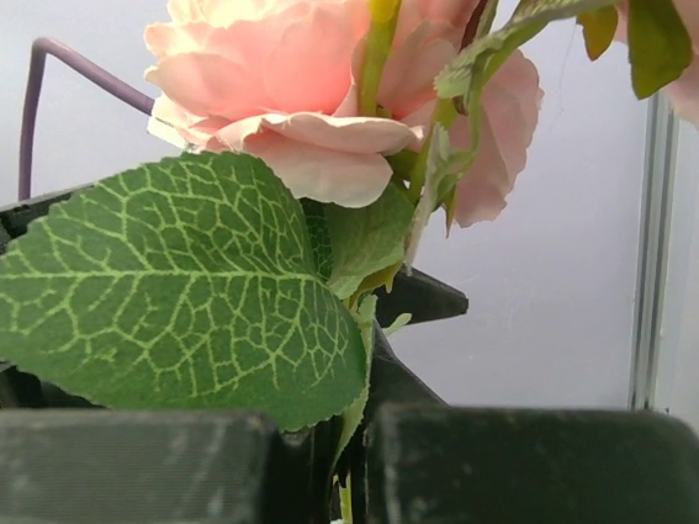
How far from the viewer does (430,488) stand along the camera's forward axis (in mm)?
32

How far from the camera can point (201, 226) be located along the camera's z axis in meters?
0.075

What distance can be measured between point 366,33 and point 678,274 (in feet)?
2.860

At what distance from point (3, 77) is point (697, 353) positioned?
99.9cm

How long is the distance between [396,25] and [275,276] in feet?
0.169

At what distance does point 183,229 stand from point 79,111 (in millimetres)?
646

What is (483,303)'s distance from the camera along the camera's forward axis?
816mm

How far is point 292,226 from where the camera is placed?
8.8 centimetres

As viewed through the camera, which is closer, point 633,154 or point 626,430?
point 626,430

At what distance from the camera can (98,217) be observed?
6.7cm

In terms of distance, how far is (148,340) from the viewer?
0.214 ft

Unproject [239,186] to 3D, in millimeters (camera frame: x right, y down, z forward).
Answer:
(-17, -11, 81)

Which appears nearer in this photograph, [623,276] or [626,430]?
[626,430]

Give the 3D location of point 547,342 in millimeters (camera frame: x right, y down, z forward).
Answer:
(323, 130, 862)

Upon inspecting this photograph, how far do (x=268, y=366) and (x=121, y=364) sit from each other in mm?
20

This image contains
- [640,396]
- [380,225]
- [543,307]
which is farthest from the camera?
[640,396]

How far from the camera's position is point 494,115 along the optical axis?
0.108 meters

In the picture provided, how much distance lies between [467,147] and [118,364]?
2.82 inches

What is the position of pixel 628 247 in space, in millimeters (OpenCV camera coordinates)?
(438, -23, 830)

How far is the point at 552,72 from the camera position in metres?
0.714

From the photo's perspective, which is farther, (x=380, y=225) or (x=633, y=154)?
(x=633, y=154)

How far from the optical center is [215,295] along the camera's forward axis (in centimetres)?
7.3

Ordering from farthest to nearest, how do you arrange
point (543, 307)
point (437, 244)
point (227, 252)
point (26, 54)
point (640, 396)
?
point (640, 396) → point (543, 307) → point (437, 244) → point (26, 54) → point (227, 252)
